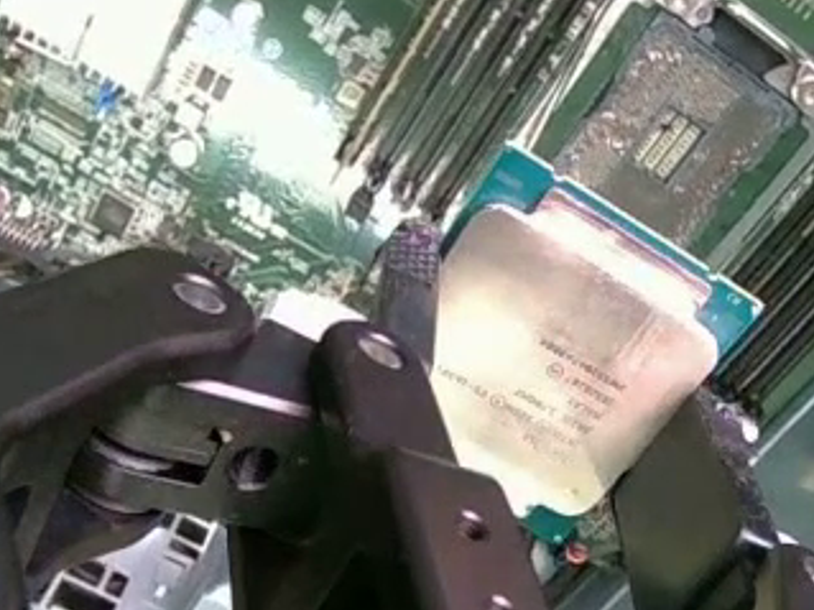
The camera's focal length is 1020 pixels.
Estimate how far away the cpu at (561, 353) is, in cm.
15.5
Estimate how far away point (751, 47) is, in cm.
28.2
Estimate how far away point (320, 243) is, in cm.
32.2
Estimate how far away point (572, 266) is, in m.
0.139
